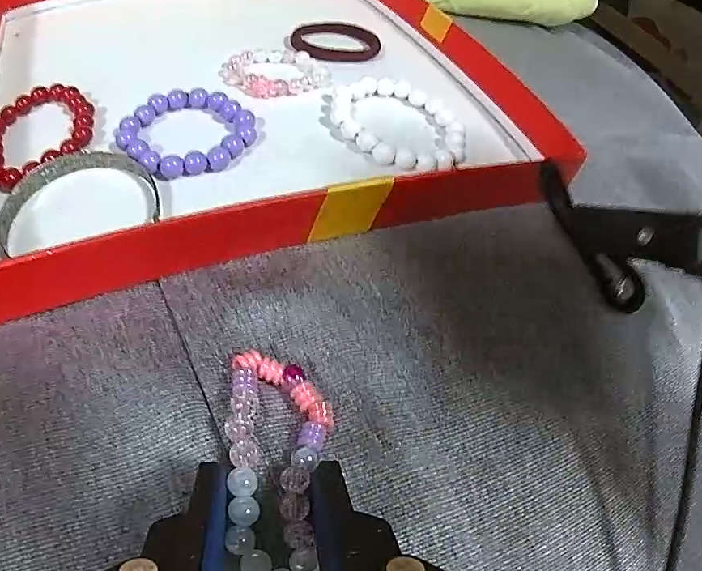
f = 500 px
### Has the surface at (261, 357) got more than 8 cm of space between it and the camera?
yes

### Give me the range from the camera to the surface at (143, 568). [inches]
2.6 in

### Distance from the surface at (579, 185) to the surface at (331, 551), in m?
0.251 m

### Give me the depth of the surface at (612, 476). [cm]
15.2 cm

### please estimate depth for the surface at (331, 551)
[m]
0.082 m

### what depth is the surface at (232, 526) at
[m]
0.112 m

